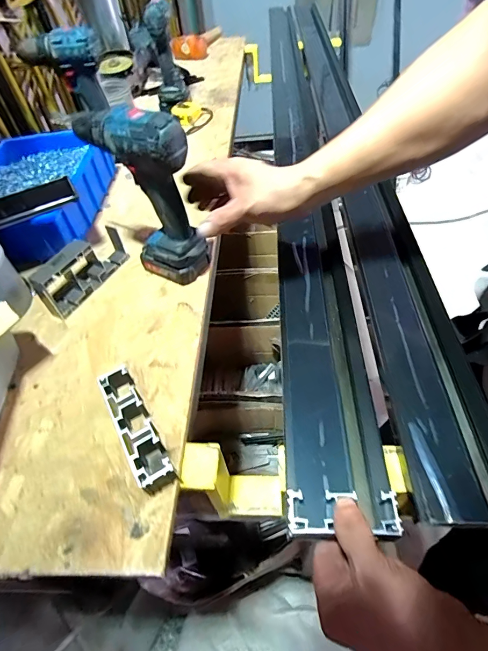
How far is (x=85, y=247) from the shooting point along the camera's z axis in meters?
0.530

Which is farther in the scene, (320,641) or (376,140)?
(320,641)

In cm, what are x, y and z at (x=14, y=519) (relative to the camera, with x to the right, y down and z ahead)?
(-21.6, 18.2, 35.0)

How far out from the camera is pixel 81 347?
47.8cm

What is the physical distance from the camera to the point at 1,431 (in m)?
0.411

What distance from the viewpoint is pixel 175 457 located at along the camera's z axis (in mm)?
374

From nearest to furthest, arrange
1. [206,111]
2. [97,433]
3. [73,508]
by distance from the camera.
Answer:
[73,508] → [97,433] → [206,111]

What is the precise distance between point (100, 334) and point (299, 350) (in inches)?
10.27

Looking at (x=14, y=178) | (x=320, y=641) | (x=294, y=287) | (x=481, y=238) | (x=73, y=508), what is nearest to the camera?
(x=73, y=508)

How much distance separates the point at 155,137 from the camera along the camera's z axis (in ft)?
1.248

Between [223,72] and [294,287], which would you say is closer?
[294,287]

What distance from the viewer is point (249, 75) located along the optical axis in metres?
1.340

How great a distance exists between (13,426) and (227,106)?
0.886 meters

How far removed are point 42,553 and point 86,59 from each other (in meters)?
0.769

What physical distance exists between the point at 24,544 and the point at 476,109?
57.8cm

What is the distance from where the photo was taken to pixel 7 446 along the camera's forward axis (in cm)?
39.7

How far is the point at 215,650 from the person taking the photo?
2.550 feet

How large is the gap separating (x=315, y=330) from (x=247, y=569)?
555 millimetres

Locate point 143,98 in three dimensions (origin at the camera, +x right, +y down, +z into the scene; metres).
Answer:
(-0.280, -0.637, 1.025)

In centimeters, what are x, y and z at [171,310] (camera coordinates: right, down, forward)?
(-9.8, -2.0, 50.2)

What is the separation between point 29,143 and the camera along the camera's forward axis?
2.372 ft

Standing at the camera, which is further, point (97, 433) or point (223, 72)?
point (223, 72)

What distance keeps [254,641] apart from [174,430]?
0.667m
